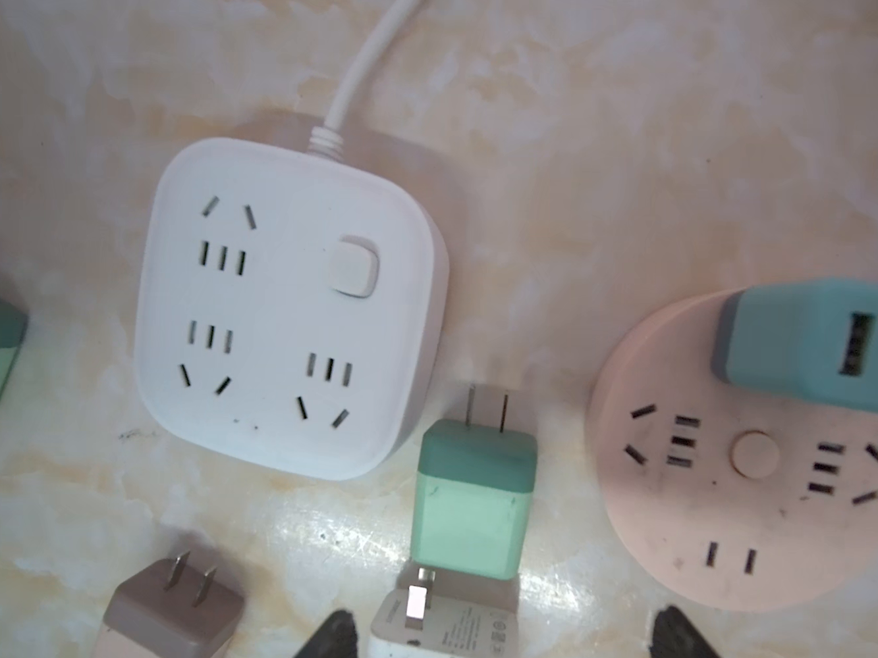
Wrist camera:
Prompt: Does nudging the white power strip at (294, 256) on its left side, as the camera sees it, move it closer or farther, relative to the teal plug at (848, 343)?
Response: closer

Prompt: Suppose I rotate this shot 90° clockwise to make it portrait. Will the green plug at (479, 464) sit higher or lower in the frame than the white power strip at (294, 256)?
Response: lower

Prompt: In this frame rotated by 180 degrees, is the green plug at (479, 464) to the right or left of the round pink socket strip at (755, 489)?
Response: right

Prompt: If the true camera distance of the teal plug at (848, 343) were mistakenly recorded as the distance of the green plug at (479, 464), would the recorded value for the green plug at (479, 464) be too high or too low?
Response: too low

Prompt: Should the camera swing right or left to bring the teal plug at (848, 343) toward the centre of the view?
Response: right

